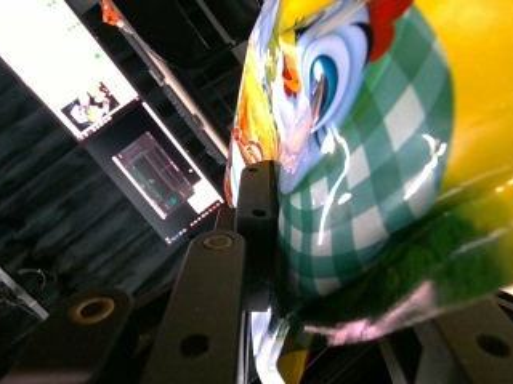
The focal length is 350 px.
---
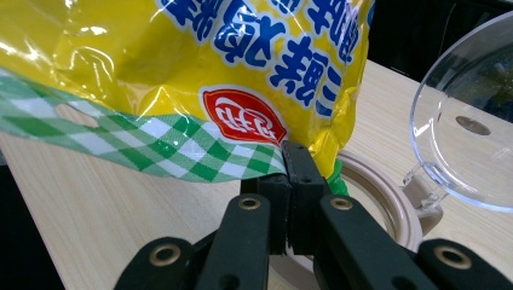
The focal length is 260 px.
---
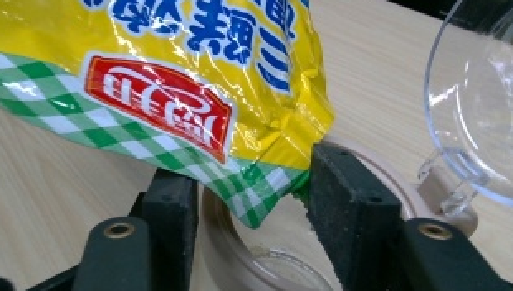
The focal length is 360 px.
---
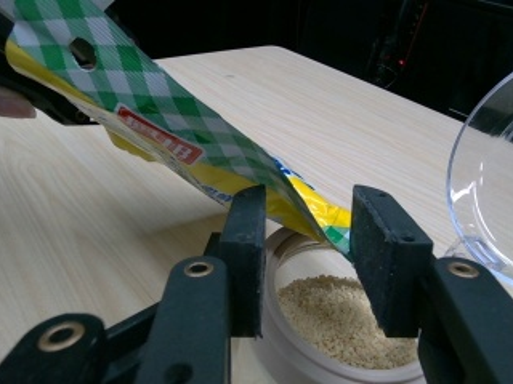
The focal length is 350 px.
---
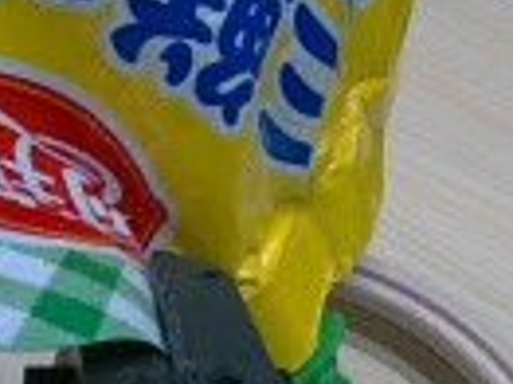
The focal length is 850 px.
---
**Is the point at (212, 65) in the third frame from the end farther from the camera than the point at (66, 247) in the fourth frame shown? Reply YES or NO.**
NO

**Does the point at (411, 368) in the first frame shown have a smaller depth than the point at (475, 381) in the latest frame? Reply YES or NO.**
YES

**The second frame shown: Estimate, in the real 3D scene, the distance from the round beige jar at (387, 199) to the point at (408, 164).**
21cm

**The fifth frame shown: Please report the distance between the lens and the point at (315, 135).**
12cm

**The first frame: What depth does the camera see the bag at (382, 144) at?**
6cm

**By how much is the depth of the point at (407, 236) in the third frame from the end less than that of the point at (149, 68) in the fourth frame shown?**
5cm

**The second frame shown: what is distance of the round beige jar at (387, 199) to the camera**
13cm

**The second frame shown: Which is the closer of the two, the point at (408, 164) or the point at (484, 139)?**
the point at (484, 139)

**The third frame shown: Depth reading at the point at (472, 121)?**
13cm

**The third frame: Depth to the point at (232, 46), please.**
9cm

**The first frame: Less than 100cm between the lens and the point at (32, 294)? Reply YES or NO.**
NO

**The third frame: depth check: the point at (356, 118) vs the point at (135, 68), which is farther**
the point at (356, 118)

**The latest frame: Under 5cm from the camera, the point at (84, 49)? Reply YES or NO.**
NO

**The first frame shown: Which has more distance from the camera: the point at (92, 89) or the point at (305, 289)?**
the point at (92, 89)

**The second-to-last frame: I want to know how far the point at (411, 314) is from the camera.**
8cm

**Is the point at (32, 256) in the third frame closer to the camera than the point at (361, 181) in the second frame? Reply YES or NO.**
NO

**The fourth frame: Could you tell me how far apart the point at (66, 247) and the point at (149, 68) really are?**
18cm

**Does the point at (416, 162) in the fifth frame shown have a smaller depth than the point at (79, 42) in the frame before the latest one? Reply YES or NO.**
NO

